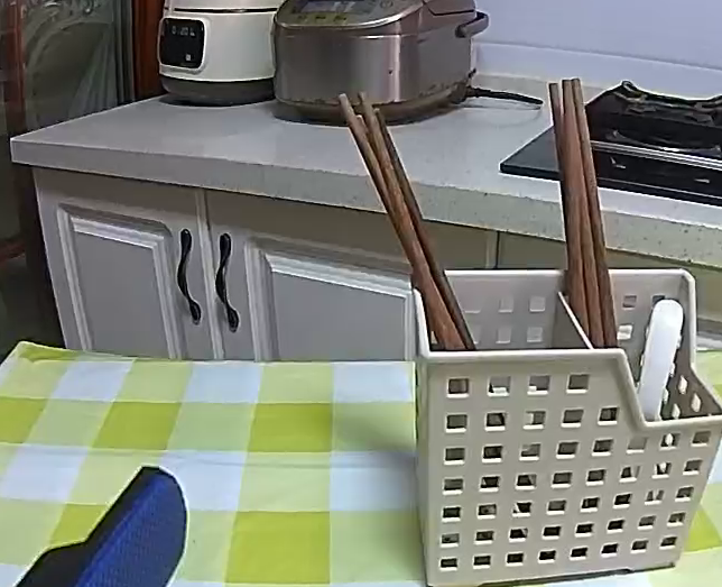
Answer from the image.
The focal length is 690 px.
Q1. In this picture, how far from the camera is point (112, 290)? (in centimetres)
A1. 102.7

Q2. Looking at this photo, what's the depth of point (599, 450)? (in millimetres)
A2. 296

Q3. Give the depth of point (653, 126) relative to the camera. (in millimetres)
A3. 768

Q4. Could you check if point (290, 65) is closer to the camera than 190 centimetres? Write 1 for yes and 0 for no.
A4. 1

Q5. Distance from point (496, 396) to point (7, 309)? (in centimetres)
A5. 122.8

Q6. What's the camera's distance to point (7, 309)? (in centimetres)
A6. 124.5

